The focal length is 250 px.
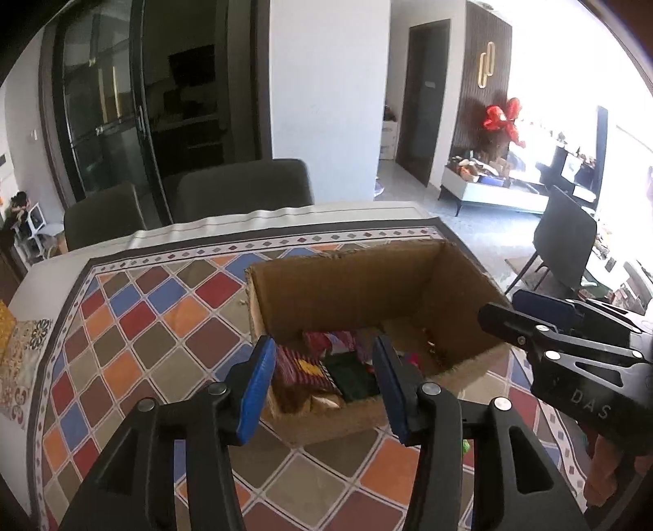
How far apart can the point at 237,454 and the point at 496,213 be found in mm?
3041

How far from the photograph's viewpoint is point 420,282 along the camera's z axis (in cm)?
30.8

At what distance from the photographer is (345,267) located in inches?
10.09

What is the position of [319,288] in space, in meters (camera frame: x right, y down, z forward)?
(-0.004, 0.012, 0.267)

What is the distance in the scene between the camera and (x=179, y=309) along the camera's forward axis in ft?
1.220

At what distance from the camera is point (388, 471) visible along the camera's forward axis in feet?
0.696

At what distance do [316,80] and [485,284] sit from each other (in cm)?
122.5

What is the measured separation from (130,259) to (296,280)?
0.484m

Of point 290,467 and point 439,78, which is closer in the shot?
point 290,467

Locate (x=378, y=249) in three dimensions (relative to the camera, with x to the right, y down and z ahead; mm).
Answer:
(57, -29, 253)

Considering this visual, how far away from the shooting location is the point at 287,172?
611 millimetres

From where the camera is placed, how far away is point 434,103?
2.210 meters

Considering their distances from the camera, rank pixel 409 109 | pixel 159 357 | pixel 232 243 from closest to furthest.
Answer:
1. pixel 159 357
2. pixel 232 243
3. pixel 409 109

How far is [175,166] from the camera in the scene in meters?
2.583

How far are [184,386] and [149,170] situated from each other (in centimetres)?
143.1

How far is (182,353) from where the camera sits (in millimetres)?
313
